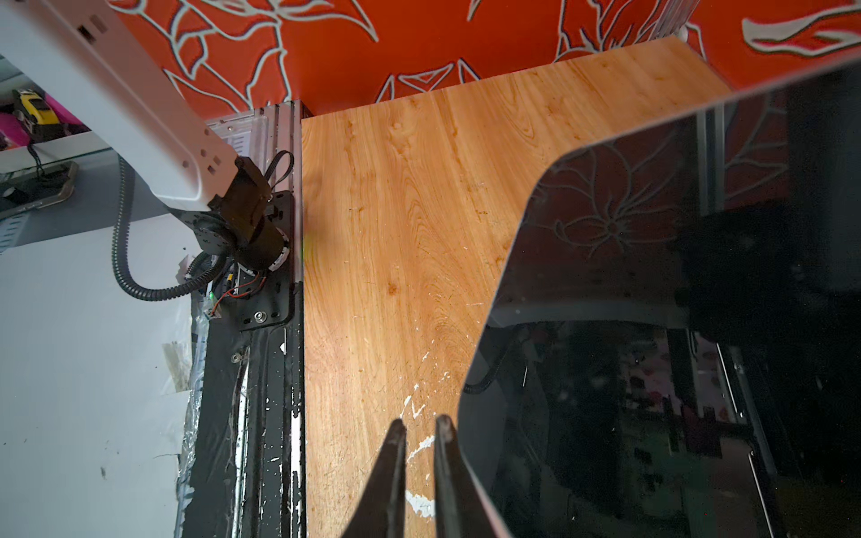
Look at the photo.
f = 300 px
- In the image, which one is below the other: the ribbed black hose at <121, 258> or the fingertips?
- the fingertips
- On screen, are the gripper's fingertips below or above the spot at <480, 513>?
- above
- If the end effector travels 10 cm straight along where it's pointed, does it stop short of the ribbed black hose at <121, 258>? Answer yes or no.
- yes
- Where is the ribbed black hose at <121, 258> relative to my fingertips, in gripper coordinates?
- left 27.5 cm, down 3.7 cm, forward 19.2 cm
